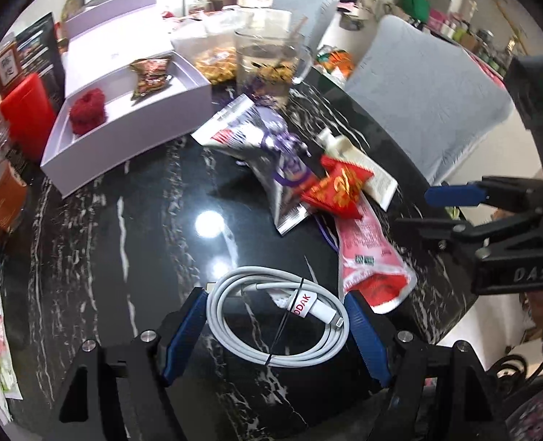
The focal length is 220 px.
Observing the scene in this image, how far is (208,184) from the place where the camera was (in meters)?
0.207

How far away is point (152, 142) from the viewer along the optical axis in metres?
0.225

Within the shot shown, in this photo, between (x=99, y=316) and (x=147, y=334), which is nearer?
(x=147, y=334)

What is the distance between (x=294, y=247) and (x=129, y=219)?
15.6 cm

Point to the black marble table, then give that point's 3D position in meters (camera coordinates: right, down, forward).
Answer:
[130, 240], at (-0.126, 0.017, 0.171)

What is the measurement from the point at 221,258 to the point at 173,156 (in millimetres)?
136

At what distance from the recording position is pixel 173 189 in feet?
0.662

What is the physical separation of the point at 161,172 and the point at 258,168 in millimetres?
107

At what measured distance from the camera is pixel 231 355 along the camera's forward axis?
5.28 inches

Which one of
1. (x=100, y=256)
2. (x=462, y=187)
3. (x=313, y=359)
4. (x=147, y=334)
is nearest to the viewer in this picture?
(x=147, y=334)

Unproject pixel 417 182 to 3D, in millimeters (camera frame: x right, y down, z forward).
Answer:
(192, -52, 244)

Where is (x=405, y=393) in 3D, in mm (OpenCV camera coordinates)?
(40, 50, 41)

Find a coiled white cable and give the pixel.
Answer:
(279,316)

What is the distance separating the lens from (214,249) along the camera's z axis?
0.175 metres

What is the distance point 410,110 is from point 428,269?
0.436 meters

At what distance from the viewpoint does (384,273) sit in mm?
162

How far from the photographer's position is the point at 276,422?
109 millimetres

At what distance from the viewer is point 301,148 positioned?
0.237 meters

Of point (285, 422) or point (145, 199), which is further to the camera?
point (145, 199)
